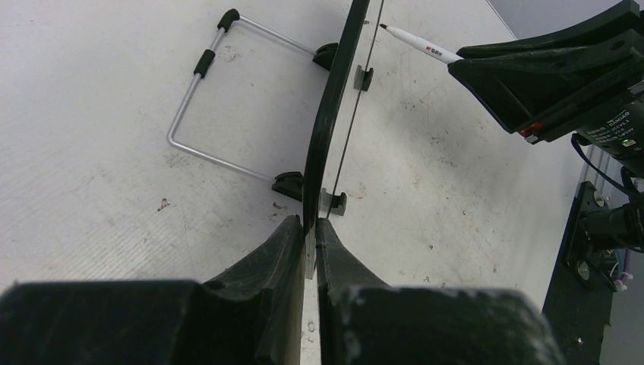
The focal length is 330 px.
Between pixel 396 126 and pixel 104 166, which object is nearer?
pixel 104 166

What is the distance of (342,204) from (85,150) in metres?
0.216

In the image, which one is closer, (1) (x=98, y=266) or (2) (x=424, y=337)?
(2) (x=424, y=337)

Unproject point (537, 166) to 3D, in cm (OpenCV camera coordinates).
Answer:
(35.2, -3.3, 52.7)

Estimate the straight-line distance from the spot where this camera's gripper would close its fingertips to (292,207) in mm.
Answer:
160

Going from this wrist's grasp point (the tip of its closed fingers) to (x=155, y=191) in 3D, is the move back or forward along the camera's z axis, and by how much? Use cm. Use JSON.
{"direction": "forward", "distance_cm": 10.9}

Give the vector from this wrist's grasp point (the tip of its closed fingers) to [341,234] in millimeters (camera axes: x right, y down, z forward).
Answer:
(26, 30, 176)

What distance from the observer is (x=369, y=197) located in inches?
13.92

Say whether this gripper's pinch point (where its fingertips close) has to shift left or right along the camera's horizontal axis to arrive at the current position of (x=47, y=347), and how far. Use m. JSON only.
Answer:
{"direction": "left", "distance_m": 0.020}

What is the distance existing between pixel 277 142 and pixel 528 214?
392mm

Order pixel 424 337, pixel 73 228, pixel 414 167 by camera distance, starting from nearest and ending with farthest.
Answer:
pixel 424 337
pixel 73 228
pixel 414 167

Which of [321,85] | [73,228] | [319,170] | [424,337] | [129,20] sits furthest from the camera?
[321,85]

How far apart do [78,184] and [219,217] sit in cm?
10.3

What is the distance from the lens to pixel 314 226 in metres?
0.121

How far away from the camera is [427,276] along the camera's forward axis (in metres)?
0.362

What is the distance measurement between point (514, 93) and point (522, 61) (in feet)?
0.089

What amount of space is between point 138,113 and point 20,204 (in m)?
0.101

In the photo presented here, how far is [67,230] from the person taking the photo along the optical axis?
225mm

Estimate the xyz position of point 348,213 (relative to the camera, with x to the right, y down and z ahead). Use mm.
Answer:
(29, 27, 336)

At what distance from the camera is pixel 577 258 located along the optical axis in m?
0.496

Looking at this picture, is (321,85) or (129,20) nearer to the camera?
(129,20)

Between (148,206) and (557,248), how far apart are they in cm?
55.2

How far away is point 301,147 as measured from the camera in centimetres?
33.0

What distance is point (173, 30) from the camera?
0.301 m

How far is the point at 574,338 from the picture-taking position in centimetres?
45.0

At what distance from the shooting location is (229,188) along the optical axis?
28.6 centimetres

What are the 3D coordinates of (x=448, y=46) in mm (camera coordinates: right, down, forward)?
(197, -215, 501)
